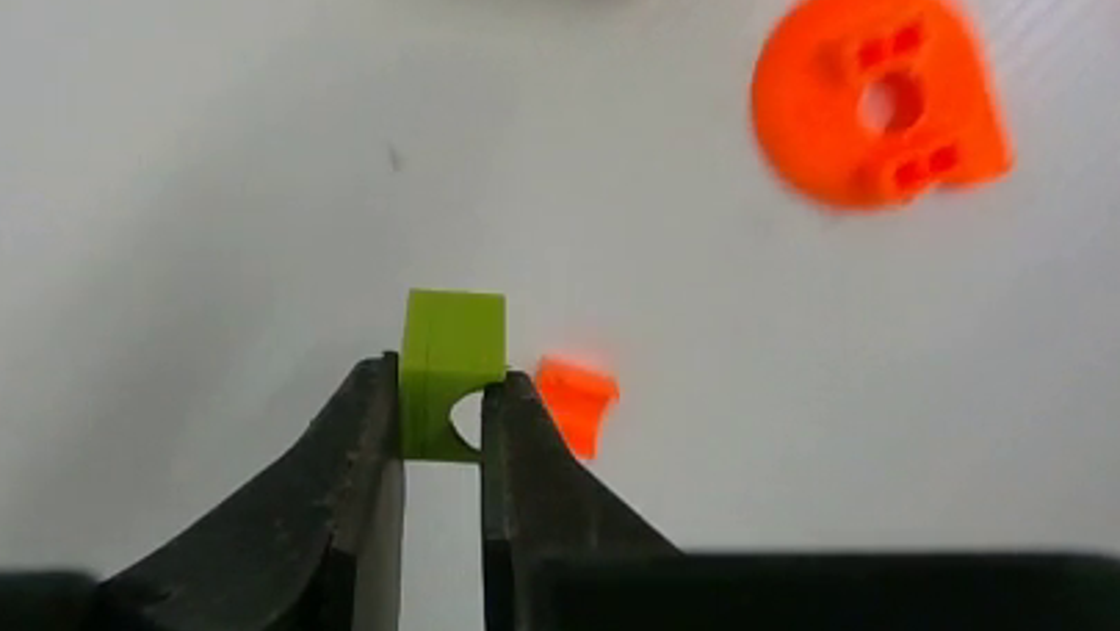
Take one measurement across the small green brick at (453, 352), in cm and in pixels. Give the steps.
Physical span ≈ 2.1 cm
Edges: (453, 291), (453, 460)
Span in the image = 460 - 291 = 169 px
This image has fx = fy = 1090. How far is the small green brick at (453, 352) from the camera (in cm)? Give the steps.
Depth = focal length * physical span / span in the image = 1090 * 2.1 / 169 = 13.5 cm
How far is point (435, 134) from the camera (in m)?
0.212
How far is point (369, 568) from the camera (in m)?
0.097
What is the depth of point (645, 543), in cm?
8.6
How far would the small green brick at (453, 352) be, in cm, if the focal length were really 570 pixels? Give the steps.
Depth = focal length * physical span / span in the image = 570 * 2.1 / 169 = 7.1 cm
